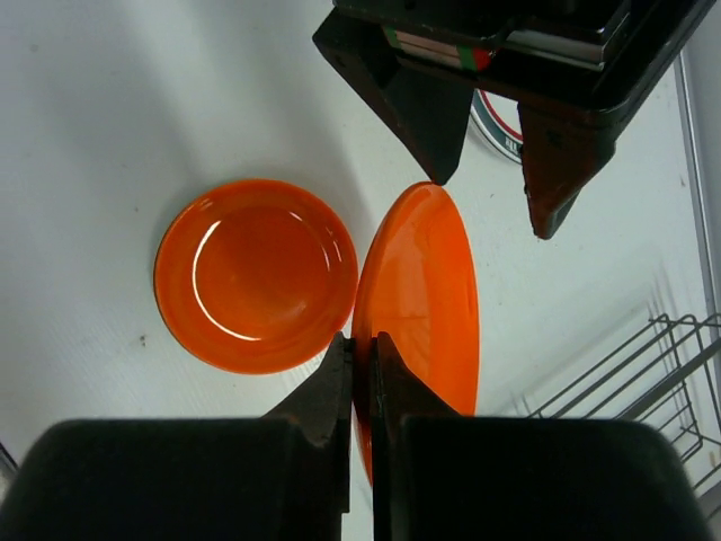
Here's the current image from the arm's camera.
**Question:** Tell me the distance between the orange-red plate at [418, 299] and the spot at [85, 156].
1. 128 millimeters
2. 251 millimeters
**Answer:** 2. 251 millimeters

**Question:** I need to know: is the spot at [345, 355] nearer the camera than the orange-red plate at [418, 299] is?
1. Yes
2. No
**Answer:** 1. Yes

**Question:** Which of the two, the spot at [364, 216] or the spot at [85, 156], is further from the camera?
1. the spot at [85, 156]
2. the spot at [364, 216]
**Answer:** 2. the spot at [364, 216]

**Question:** Find the depth of the spot at [363, 505].
1. 908 millimeters
2. 423 millimeters
**Answer:** 2. 423 millimeters

**Question:** Looking at this photo, what's the depth of the spot at [177, 231]?
1. 310 millimeters
2. 669 millimeters
**Answer:** 1. 310 millimeters

**Question:** does the spot at [138, 142] sit further than 500 millimeters away from the lens
1. Yes
2. No
**Answer:** 2. No

**Question:** Estimate how far from the lens the spot at [114, 406] is.
1. 332 millimeters
2. 637 millimeters
3. 90 millimeters
4. 173 millimeters
**Answer:** 1. 332 millimeters

